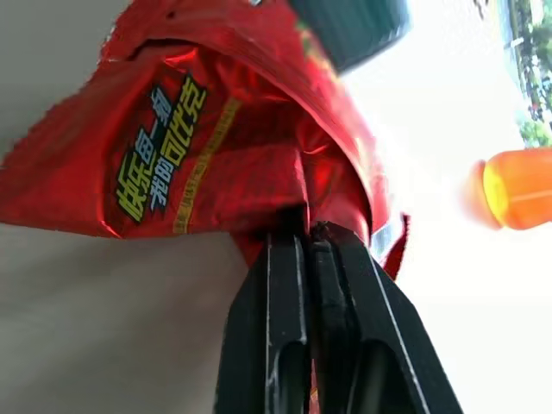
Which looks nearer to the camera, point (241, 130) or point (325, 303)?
point (325, 303)

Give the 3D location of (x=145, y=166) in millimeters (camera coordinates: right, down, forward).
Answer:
(-35, -11, 94)

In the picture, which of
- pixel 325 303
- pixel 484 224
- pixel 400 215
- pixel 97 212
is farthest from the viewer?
pixel 484 224

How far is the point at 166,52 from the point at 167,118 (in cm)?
1.8

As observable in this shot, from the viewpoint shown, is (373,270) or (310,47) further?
(310,47)

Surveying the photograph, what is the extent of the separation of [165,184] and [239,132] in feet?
0.085

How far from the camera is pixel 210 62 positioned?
0.314 ft

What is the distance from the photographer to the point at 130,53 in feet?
0.321

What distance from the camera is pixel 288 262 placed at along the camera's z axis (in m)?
0.070

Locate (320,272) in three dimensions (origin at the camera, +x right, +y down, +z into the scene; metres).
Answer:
(0.010, 0.013, 0.068)

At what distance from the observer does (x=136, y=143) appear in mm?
92

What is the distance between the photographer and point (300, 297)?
6.3 centimetres

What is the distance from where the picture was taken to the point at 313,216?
9.2cm

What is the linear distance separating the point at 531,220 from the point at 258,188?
1.200ft

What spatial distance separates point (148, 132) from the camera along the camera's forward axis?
0.309 feet

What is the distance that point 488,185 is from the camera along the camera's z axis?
0.342 metres

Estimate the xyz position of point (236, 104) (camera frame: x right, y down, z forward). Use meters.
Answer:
(-0.010, -0.030, 0.098)

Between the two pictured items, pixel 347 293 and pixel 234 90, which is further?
pixel 234 90

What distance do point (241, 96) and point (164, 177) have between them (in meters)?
0.032

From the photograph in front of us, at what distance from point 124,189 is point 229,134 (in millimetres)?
33

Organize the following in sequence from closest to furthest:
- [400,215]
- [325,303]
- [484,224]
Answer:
[325,303] → [400,215] → [484,224]

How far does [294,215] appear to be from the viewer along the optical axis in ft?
0.287

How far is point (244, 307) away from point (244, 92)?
6.2cm
